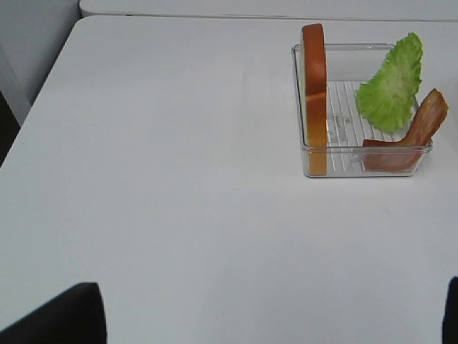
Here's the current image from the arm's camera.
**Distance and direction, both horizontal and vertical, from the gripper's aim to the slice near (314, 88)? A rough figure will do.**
42 millimetres to the right, then 19 millimetres up

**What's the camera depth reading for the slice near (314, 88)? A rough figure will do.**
~408 millimetres

